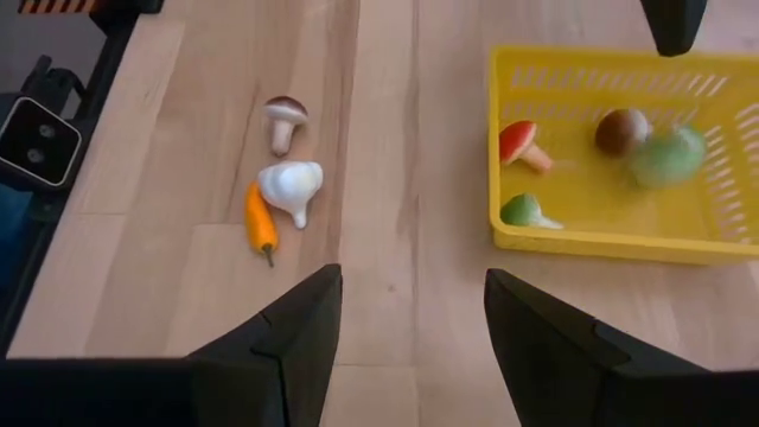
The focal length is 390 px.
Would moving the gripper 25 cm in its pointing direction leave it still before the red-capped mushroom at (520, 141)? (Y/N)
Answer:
N
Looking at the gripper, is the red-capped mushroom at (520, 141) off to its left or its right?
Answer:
right
